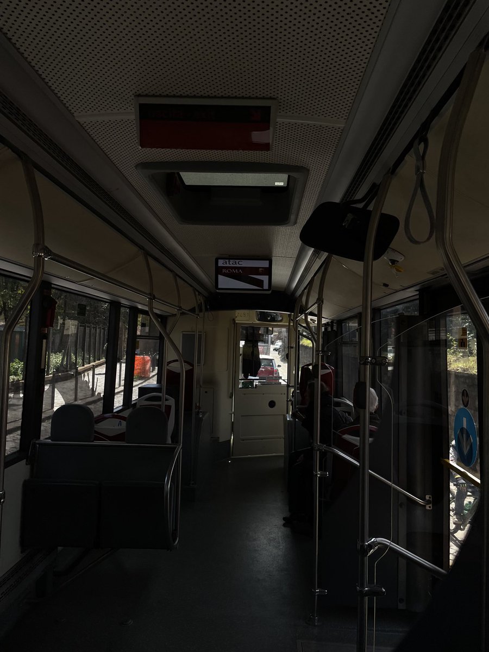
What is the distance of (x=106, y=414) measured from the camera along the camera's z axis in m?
5.45

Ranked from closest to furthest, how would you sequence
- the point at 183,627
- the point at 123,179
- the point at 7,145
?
1. the point at 7,145
2. the point at 123,179
3. the point at 183,627

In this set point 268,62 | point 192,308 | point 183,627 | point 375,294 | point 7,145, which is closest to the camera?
point 268,62

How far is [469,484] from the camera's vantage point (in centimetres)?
129

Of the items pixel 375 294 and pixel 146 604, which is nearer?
pixel 146 604

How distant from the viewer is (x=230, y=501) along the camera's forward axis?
545 cm

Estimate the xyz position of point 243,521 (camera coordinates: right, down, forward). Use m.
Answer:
(-0.01, 2.12, 4.86)

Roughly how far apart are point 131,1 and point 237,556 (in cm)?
412

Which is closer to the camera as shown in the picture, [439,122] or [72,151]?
[439,122]

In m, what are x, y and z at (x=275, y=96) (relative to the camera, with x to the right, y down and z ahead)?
(0.10, -0.72, 1.41)

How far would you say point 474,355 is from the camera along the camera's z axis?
1280 millimetres

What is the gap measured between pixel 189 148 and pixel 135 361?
5.53 m

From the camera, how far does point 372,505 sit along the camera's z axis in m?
2.56

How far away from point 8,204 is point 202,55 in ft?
4.61

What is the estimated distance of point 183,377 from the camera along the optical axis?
3617mm

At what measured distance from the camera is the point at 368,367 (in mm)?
1686

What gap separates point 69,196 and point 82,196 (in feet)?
0.27

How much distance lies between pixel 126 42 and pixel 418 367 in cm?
156

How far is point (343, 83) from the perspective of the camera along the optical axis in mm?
1329

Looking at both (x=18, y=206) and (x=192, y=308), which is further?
(x=192, y=308)

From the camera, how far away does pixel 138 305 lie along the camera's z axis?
20.7ft

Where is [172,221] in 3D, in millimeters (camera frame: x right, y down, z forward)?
(-471, -681, 2932)

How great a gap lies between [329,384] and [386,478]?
1300mm
